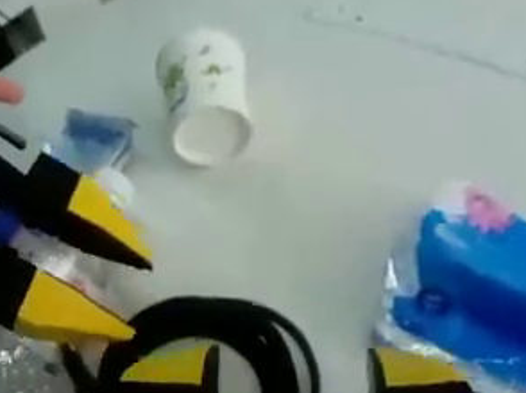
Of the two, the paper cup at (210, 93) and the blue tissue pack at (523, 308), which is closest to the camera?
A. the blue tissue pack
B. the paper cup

A

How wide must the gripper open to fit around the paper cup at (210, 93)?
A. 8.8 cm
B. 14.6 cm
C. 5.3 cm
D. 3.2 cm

C

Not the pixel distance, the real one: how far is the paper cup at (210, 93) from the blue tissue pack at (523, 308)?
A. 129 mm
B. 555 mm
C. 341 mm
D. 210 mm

D

